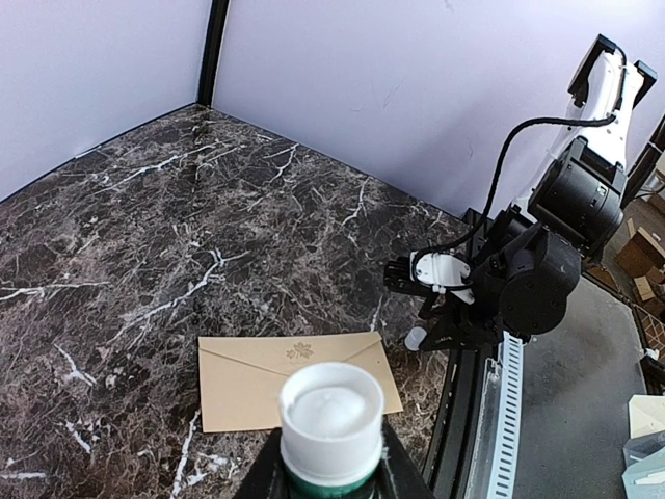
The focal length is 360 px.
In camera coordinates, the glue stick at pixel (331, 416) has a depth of 63 millimeters.
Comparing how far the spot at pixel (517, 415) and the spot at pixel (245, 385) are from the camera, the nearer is the spot at pixel (245, 385).
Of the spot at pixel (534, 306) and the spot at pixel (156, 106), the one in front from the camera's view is the spot at pixel (534, 306).
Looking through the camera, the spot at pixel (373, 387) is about 69 millimeters away.
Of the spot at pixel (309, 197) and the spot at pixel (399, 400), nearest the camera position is the spot at pixel (399, 400).
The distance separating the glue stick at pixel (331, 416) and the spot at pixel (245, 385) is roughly 310 millimeters.
